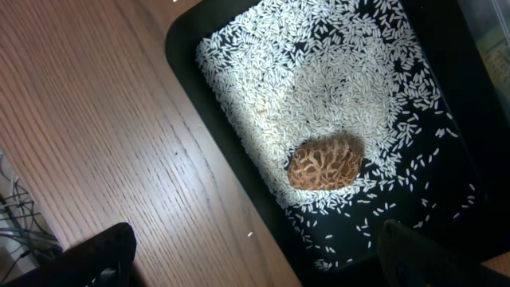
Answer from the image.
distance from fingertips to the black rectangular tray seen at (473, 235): 235 millimeters.
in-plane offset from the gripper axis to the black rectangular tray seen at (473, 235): Right 191 millimeters; down 98 millimeters.
